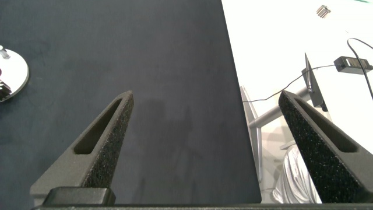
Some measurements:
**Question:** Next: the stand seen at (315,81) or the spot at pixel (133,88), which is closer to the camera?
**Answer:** It's the spot at pixel (133,88).

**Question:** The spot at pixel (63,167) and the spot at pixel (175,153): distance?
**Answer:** 13.8 in or so.

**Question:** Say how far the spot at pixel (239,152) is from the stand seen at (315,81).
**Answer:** I get 17.6 in.

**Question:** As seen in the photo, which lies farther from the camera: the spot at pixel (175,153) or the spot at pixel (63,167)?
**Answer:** The spot at pixel (175,153) is further away.

